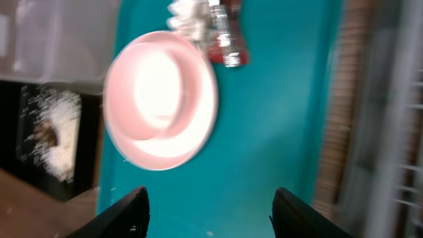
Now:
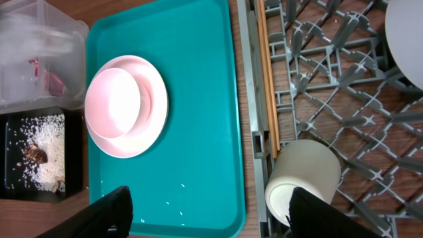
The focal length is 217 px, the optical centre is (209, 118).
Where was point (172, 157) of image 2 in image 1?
[205, 191]
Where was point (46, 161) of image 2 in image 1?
[56, 145]
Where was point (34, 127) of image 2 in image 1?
[48, 100]
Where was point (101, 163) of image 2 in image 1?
[116, 167]
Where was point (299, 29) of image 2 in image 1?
out of view
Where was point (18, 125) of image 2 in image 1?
[33, 93]
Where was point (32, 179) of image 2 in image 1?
[41, 158]
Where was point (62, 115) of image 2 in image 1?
[78, 97]
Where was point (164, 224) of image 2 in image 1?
out of view
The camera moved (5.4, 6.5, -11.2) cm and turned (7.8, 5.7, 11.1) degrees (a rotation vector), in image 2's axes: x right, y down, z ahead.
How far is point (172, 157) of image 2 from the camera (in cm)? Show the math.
Match in image 1: (205, 191)
Lens distortion: small
With the camera's turn undone = (205, 191) rotated by (-7.8, -5.7, -11.1) degrees = (201, 227)
Disparity in y = 227 - 157 = 70 px
Pixels from centre = 227 - 118 = 109 px
Depth = (focal length * move down - pixels from centre * move ahead) / disparity = (217 * 6.5 - 109 * (-11.2)) / 70 = (1410.5 - (-1220.8)) / 70 = 2631.3 / 70 = 37.6 cm
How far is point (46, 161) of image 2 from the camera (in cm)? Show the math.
Match in image 1: (56, 145)
Lens distortion: small
With the camera's turn undone = (56, 145) rotated by (-7.8, -5.7, -11.1) degrees = (27, 214)
Disparity in y = 214 - 161 = 53 px
Pixels from centre = 214 - 118 = 96 px
Depth = (focal length * move down - pixels from centre * move ahead) / disparity = (217 * 6.5 - 96 * (-11.2)) / 53 = (1410.5 - (-1075.2)) / 53 = 2485.7 / 53 = 46.9 cm
